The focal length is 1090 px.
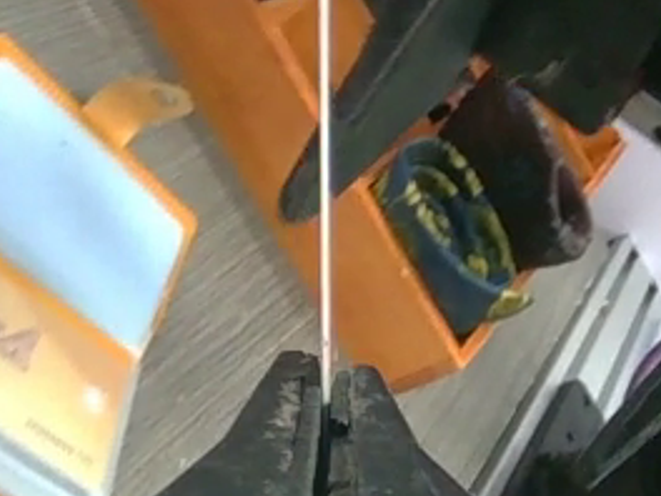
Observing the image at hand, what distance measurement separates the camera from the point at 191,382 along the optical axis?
0.40m

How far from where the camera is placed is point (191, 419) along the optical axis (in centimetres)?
39.1

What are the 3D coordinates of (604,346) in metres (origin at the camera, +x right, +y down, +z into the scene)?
(0.176, 0.064, 0.695)

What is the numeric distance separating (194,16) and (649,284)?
0.48 metres

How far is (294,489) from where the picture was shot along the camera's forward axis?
95 mm

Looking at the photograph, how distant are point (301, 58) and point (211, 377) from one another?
0.593 ft

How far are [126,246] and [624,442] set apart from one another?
8.26 inches

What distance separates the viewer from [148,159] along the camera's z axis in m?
0.43

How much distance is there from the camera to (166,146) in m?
0.44

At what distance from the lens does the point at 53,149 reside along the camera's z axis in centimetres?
36.9

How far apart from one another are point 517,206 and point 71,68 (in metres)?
0.21

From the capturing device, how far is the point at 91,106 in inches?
15.73

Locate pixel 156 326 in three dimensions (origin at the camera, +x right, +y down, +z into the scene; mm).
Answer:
(-61, 28, 380)

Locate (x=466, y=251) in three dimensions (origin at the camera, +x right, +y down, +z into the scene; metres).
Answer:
(0.064, 0.002, 0.506)

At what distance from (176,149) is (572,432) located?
0.930 feet

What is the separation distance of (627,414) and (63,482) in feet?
0.56

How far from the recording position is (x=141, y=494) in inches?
14.10

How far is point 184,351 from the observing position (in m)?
0.40
